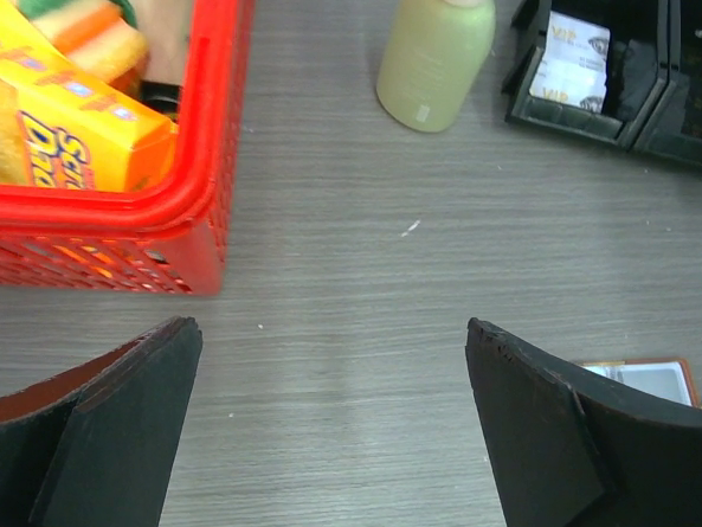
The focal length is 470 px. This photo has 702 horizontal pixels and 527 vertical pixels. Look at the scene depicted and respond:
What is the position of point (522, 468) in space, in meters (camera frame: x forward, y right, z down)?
(0.104, 0.039, 0.046)

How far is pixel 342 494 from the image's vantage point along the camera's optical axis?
34.7 cm

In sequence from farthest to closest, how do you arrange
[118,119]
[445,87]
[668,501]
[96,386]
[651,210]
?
1. [651,210]
2. [445,87]
3. [118,119]
4. [96,386]
5. [668,501]

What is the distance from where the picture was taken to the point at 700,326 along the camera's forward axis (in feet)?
1.39

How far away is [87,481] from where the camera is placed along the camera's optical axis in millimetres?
80

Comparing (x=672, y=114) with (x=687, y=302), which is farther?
(x=672, y=114)

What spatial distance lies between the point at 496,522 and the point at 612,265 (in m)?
0.25

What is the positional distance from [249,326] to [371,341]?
0.10 m

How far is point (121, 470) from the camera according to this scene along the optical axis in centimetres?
9.3

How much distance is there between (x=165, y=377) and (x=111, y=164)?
167 mm

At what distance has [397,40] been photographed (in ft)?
1.26

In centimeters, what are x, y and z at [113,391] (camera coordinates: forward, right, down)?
(8.9, -4.7, 2.5)

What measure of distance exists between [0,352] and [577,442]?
41.4 centimetres

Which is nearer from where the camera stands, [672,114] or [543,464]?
[543,464]

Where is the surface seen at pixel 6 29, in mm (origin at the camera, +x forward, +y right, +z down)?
(251, -189, -129)

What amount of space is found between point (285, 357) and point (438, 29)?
276mm

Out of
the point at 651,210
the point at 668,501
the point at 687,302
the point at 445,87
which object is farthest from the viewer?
the point at 651,210

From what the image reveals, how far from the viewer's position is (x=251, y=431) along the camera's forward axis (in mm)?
353

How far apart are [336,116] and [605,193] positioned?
27.3 cm

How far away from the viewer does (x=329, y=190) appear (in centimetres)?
42.6

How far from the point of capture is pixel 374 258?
1.344 ft

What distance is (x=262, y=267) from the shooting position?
15.59 inches

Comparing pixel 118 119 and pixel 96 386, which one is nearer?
pixel 96 386
